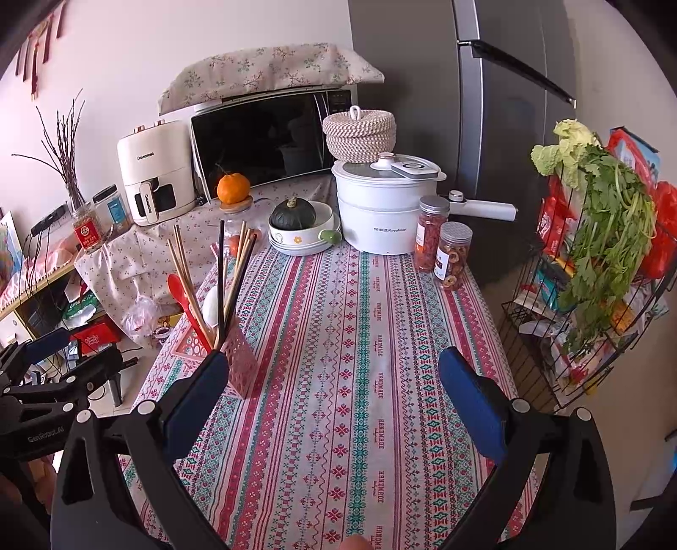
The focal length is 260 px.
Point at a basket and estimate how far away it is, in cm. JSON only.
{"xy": [241, 359], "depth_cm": 32.7}
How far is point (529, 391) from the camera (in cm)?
42.7
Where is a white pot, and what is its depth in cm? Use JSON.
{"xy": [376, 215], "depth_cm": 49.1}
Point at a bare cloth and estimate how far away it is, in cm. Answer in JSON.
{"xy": [359, 380], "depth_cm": 34.4}
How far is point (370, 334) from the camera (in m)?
0.41
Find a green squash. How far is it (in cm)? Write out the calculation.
Position in the image: (296, 220)
Opposite edges: (269, 219), (315, 210)
Span in pixels = √((315 - 269)² + (219 - 210)²) = 47 px
Physical span ≈ 10.6 cm
Distance = focal length × physical span / span in pixels = 260 × 10.6 / 47 = 58.6 cm
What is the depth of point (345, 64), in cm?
52.8
